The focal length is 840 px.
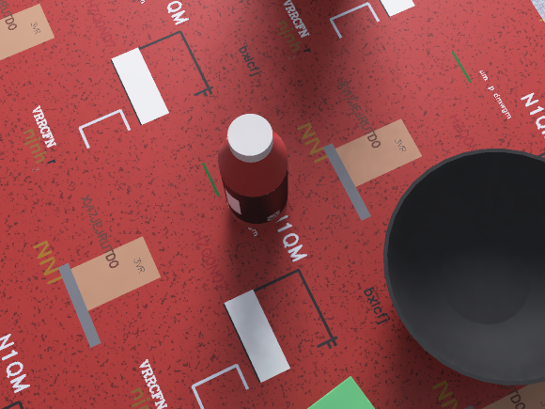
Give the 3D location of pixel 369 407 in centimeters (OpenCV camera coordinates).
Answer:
(6.9, 14.4, 59.7)

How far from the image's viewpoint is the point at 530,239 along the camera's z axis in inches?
26.43

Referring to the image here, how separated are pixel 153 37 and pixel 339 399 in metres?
0.354

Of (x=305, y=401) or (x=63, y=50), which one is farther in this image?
(x=63, y=50)

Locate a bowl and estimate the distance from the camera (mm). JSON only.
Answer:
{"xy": [491, 265], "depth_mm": 670}

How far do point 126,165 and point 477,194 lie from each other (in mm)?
291

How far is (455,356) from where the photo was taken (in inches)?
24.45

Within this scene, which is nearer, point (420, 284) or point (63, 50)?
point (420, 284)

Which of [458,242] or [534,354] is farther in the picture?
[458,242]

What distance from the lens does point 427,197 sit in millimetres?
652

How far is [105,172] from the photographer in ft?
2.308

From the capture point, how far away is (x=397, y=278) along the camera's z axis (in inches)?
25.01

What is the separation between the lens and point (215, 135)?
28.01 inches

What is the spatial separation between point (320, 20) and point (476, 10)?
13.9cm

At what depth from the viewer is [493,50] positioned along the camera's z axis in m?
0.731

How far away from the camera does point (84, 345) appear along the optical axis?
661 millimetres

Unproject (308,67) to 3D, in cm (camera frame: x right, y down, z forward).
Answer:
(3.2, -12.0, 72.9)

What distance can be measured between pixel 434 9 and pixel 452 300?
26.2cm

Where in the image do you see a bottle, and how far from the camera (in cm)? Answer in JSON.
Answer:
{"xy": [254, 172], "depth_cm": 57.6}
